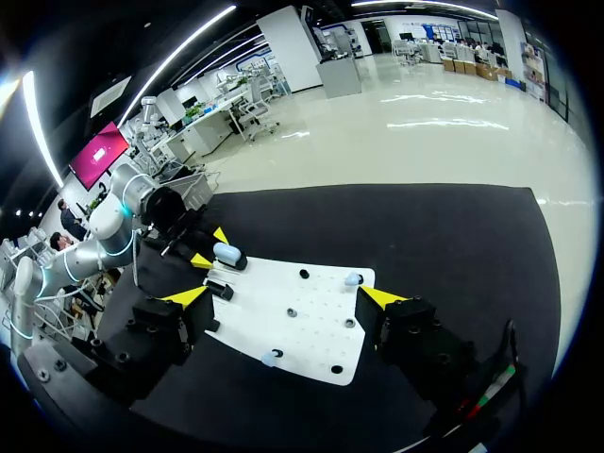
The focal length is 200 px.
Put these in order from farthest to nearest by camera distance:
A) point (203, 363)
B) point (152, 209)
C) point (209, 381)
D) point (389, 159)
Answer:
point (389, 159)
point (152, 209)
point (203, 363)
point (209, 381)

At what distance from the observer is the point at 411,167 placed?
4.515 feet

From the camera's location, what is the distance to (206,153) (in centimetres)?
370.3

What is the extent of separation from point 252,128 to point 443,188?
3500 millimetres

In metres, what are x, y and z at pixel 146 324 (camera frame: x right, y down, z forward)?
(-0.053, 0.038, 0.051)

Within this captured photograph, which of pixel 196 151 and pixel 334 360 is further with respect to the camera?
pixel 196 151

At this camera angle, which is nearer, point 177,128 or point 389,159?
point 389,159

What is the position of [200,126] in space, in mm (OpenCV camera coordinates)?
(-1767, -1837, 3331)

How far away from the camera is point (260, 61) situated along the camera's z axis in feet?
14.345

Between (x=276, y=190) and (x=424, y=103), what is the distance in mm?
3021

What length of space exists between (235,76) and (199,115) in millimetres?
1339

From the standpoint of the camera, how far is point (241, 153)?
2922mm

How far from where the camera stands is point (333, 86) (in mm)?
3136

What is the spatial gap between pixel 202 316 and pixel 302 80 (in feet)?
17.960

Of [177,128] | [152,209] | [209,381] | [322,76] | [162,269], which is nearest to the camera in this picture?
[209,381]

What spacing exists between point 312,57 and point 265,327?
534.1 centimetres

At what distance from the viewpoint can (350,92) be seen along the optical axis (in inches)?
123.77

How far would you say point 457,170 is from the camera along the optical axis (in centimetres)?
114.8

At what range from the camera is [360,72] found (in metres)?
3.942

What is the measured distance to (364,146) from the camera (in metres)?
1.813

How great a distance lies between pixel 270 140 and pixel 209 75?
4.238 meters

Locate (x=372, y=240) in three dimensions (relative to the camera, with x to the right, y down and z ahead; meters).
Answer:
(0.124, 0.030, 0.286)

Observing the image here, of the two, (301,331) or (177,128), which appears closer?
(301,331)
